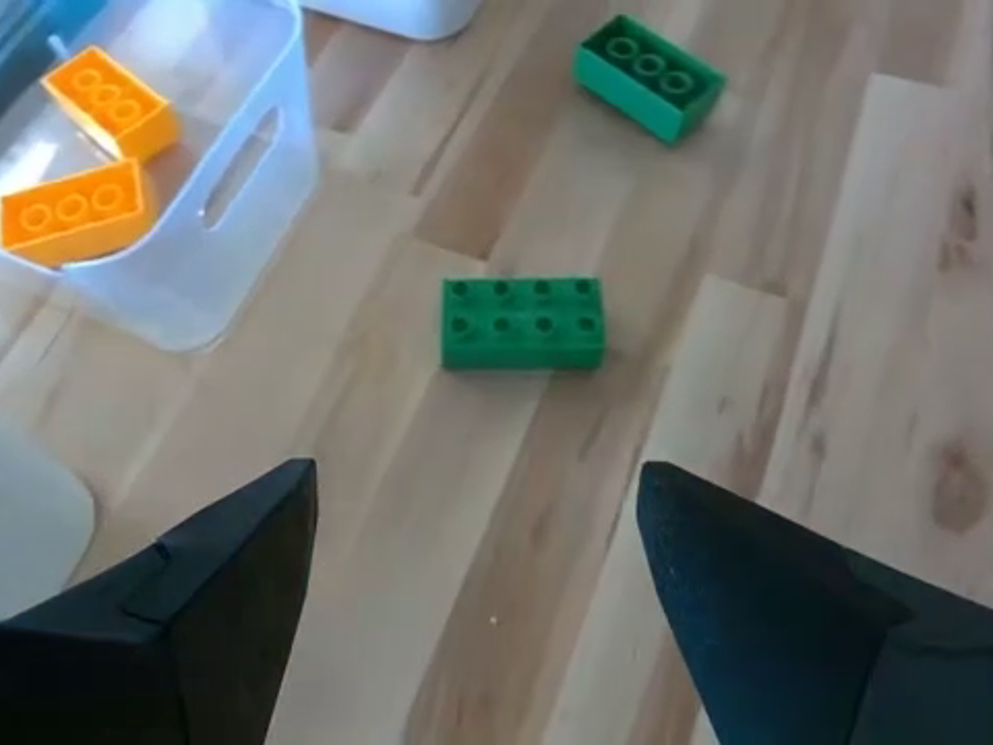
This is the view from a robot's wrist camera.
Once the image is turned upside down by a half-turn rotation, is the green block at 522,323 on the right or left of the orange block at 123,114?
left

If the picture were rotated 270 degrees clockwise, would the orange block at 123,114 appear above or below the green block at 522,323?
below

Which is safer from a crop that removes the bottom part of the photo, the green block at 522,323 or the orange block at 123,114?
the orange block

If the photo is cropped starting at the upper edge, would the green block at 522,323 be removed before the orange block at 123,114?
no

